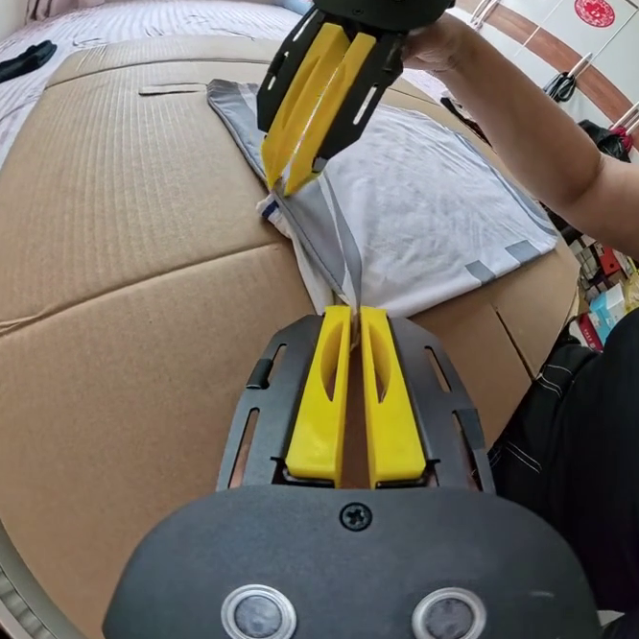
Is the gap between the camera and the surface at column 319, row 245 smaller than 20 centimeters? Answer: No
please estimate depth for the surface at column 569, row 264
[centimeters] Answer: 57.5
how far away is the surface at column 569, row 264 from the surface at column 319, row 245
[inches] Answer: 32.3
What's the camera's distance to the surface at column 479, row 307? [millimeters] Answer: 312
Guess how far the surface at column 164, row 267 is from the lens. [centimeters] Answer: 20.2
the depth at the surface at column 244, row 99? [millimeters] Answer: 341
